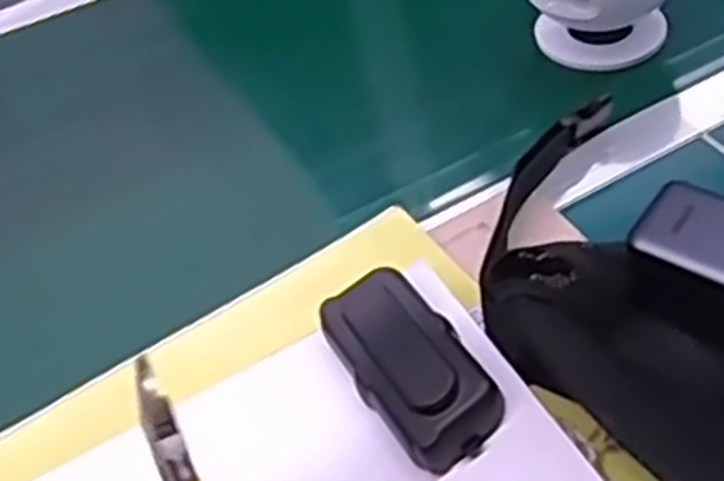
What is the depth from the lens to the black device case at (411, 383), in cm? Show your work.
Edge pixels: (351, 285), (476, 455)
Real span parallel to the image plane ≈ 10.2 cm
Span in pixels = √((476 − 351)² + (455 − 285)²) = 211 px
Focal length ≈ 950 px
Distance = focal length × real span ÷ span in pixels = 950 × 10.2 ÷ 211 = 45.9 cm
